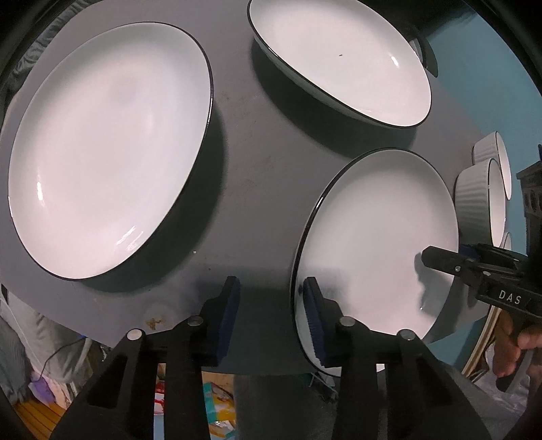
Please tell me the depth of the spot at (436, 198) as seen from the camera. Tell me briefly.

The spot at (436, 198) has a depth from the camera of 13.5 centimeters.

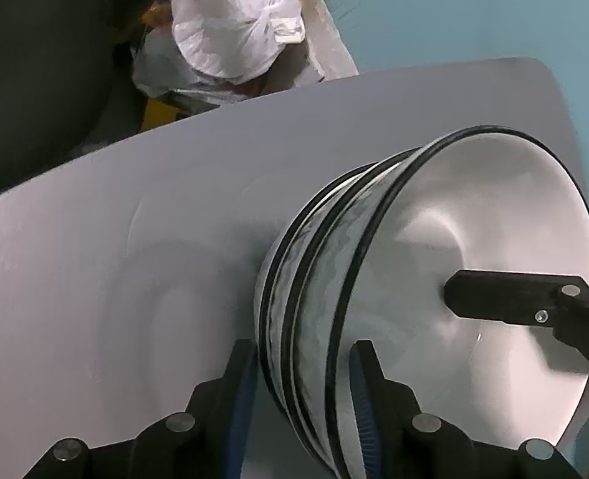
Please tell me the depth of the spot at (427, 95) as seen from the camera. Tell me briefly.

The spot at (427, 95) has a depth from the camera of 19.8 centimeters.

